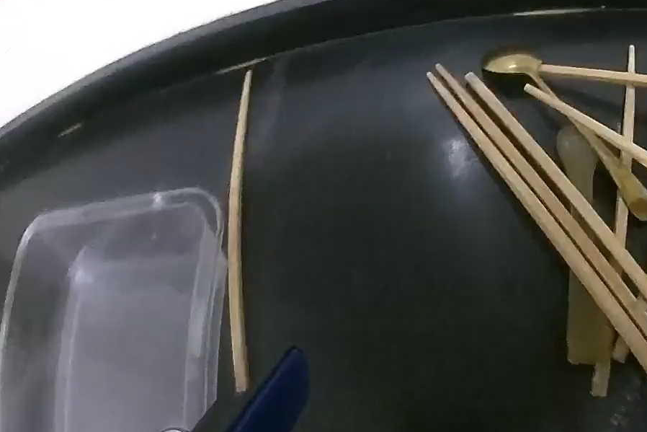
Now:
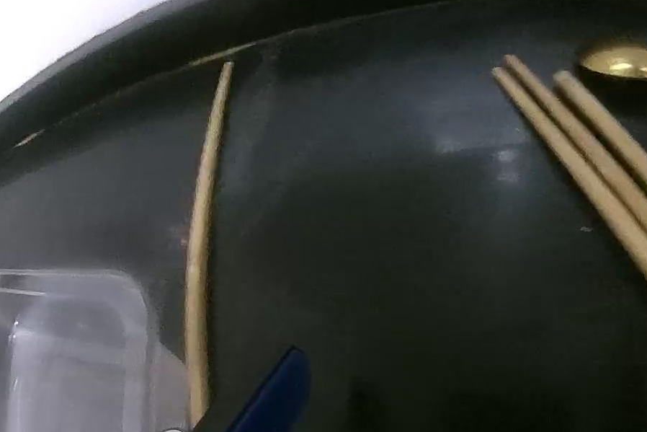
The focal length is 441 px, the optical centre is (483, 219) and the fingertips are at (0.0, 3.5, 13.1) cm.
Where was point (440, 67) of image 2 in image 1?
[400, 73]
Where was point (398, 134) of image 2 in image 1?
[373, 119]
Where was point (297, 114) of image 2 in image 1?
[300, 108]
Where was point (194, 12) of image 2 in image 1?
[222, 35]
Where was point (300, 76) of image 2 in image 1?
[302, 80]
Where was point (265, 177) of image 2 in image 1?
[278, 153]
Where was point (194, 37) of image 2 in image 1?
[219, 52]
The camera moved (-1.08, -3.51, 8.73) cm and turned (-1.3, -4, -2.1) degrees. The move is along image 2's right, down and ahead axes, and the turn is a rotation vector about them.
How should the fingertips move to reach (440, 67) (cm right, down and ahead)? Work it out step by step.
Same point in image 1: (400, 73)
Lens distortion: small
Corrected for the turn = (400, 73) rotated by (1.3, 4, 2.1) degrees = (437, 61)
Disparity in y = 61 − 67 = -6 px, too small to triangulate
Depth by eye ≈ 18.1 cm
Right of the camera ≈ -1.8 cm
Down from the camera ≈ -6.5 cm
From the fingertips = (right, down, depth) − fingertips = (-1.8, -6.5, 18.1) − (0.0, 3.5, 13.1) = (-1.8, -10.0, 5.0) cm
Would the fingertips close on that exact spot? no
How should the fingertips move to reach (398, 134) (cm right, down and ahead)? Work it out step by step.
Same point in image 1: (373, 119)
Lens distortion: too large to triangulate
Depth by eye ≈ 16.7 cm
Right of the camera = (x − centre x) × depth ÷ focal length = (398 − 483) × 16.7 ÷ 441 = -3.2 cm
Down from the camera = (y − centre y) × depth ÷ focal length = (134 − 219) × 16.7 ÷ 441 = -3.2 cm
From the fingertips = (right, down, depth) − fingertips = (-3.2, -3.2, 16.7) − (0.0, 3.5, 13.1) = (-3.2, -6.7, 3.6) cm
Would the fingertips close on that exact spot? no
